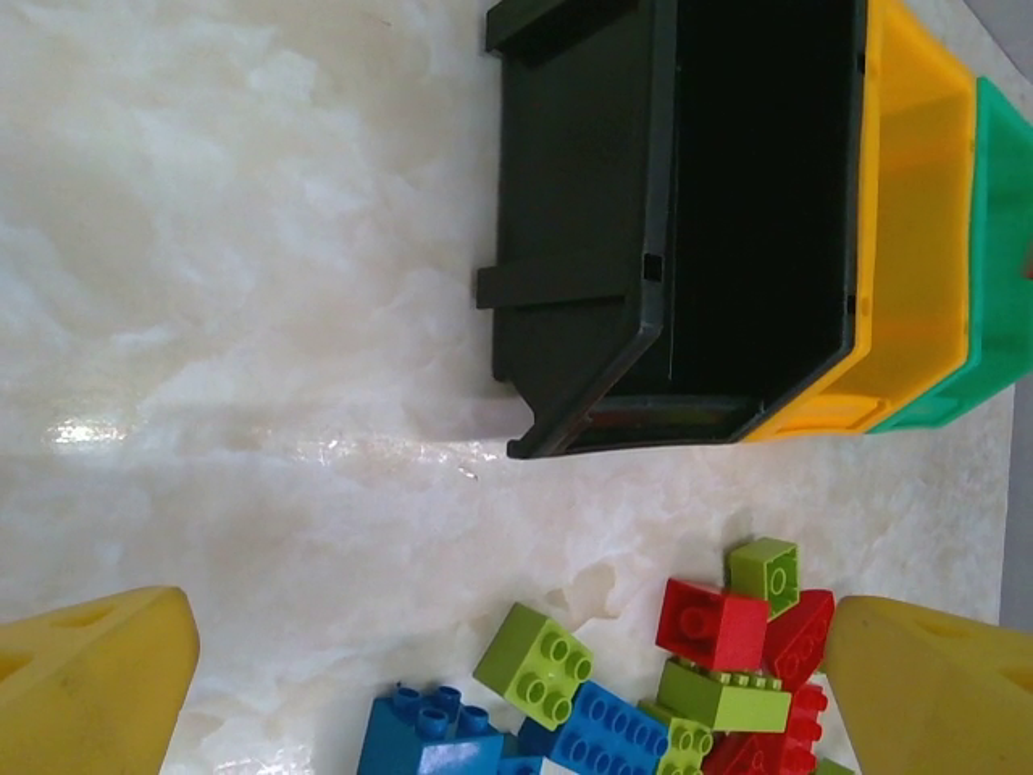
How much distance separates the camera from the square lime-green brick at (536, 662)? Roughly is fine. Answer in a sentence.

The camera sees the square lime-green brick at (536, 662) at a depth of 22 centimetres.

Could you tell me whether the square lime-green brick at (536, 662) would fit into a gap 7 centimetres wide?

Yes

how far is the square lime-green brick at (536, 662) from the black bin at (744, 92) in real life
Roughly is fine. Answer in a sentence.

Measured in 3D, the distance from the black bin at (744, 92) to the square lime-green brick at (536, 662) is 24 centimetres.

